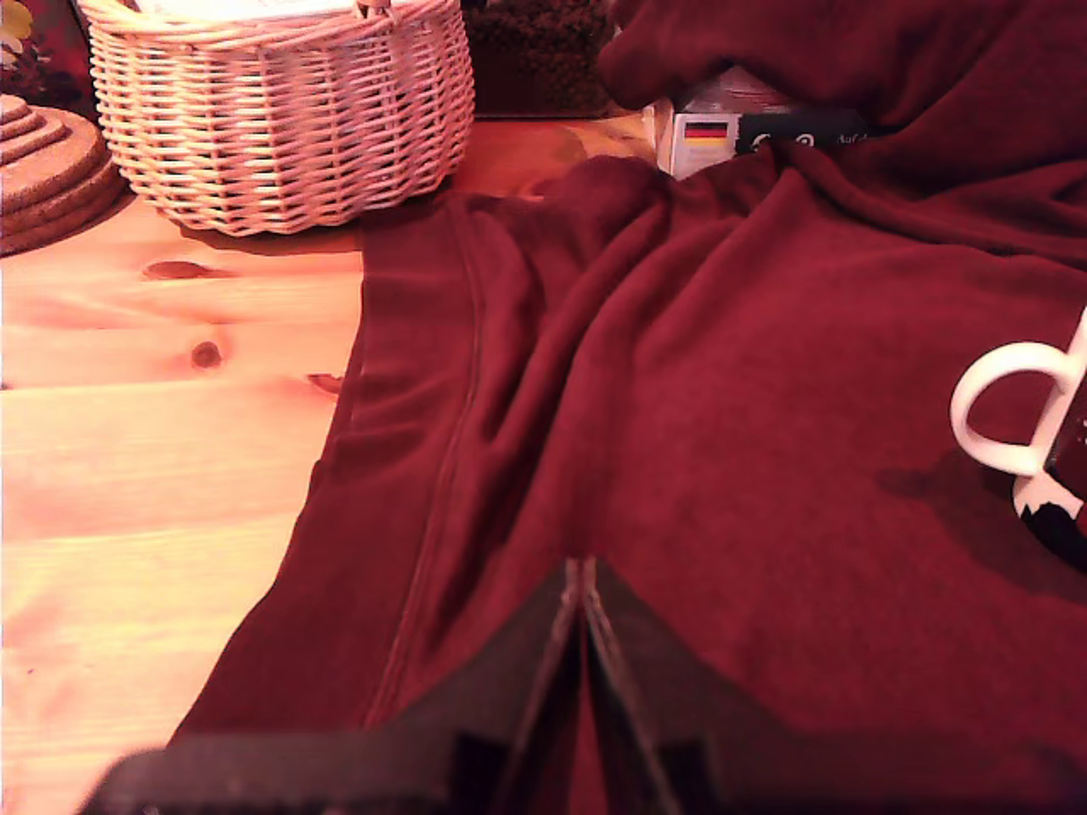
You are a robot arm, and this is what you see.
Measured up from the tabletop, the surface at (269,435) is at 0.000 m.
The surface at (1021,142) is 0.027 m above the tabletop.
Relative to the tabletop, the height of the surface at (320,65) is 0.081 m.
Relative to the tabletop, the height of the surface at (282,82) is 0.077 m.
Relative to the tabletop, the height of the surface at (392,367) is 0.000 m.
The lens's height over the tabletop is 0.213 m.
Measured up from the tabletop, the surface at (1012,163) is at 0.015 m.
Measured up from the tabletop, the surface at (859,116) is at 0.028 m.
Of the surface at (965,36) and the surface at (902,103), the surface at (965,36) is higher.
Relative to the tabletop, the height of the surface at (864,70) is 0.054 m.
